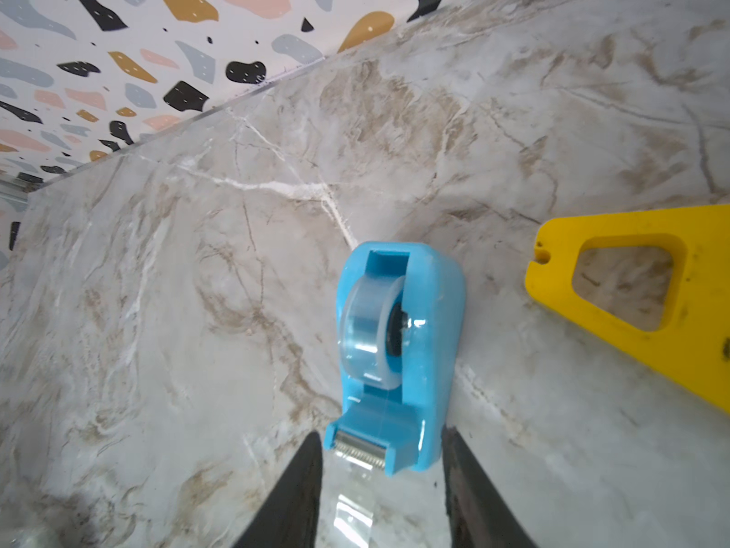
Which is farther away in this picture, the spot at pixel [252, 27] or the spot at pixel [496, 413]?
the spot at pixel [252, 27]

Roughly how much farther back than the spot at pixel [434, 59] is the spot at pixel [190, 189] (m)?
0.121 m

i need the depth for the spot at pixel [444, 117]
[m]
0.190 m

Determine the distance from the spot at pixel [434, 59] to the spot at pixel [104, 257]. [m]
0.423 m

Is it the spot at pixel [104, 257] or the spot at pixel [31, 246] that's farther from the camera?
the spot at pixel [31, 246]

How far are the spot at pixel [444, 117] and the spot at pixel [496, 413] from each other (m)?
0.161 m

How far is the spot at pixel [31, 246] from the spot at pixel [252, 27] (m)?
0.544 m

